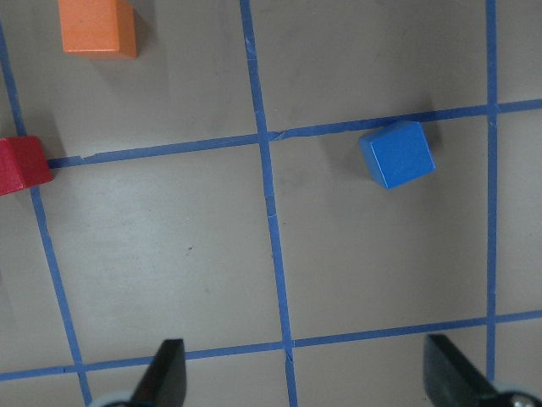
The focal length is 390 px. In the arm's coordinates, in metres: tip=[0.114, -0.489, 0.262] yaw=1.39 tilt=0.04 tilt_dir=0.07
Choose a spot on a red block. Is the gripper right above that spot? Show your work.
Red block: pixel (23, 163)
Going straight down, the gripper lands at: (281, 219)
Gap right in the picture ≈ -0.244 m
Gap up in the picture ≈ 0.068 m
Picture right, in the arm's axes = (cos(yaw), sin(yaw)) = (cos(1.39), sin(1.39)) = (0.180, 0.984)
Picture up, in the arm's axes = (-sin(yaw), cos(yaw)) = (-0.984, 0.180)
Move = gap right × picture right + gap up × picture up = -0.244 × (0.180, 0.984) + 0.068 × (-0.984, 0.180) = (-0.111, -0.228) m
New position = tip + move = (0.114, -0.489) + (-0.111, -0.228) = (0.003, -0.717) m
Distance to move = √((-0.111)² + (-0.228)²) = 0.254 m
Lined up (within 0.02 m)? 0.254 ≥ 0.02, so no
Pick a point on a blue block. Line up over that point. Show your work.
Blue block: pixel (395, 152)
Going straight down, the gripper lands at: (281, 219)
Gap right in the picture ≈ 0.105 m
Gap up in the picture ≈ 0.071 m
Picture right, in the arm's axes = (cos(yaw), sin(yaw)) = (cos(1.39), sin(1.39)) = (0.180, 0.984)
Picture up, in the arm's axes = (-sin(yaw), cos(yaw)) = (-0.984, 0.180)
Move = gap right × picture right + gap up × picture up = 0.105 × (0.180, 0.984) + 0.071 × (-0.984, 0.180) = (-0.051, 0.116) m
New position = tip + move = (0.114, -0.489) + (-0.051, 0.116) = (0.063, -0.373) m
Distance to move = √((-0.051)² + 0.116²) = 0.127 m
Lined up before moving (within 0.02 m)? 0.127 ≥ 0.02, so no
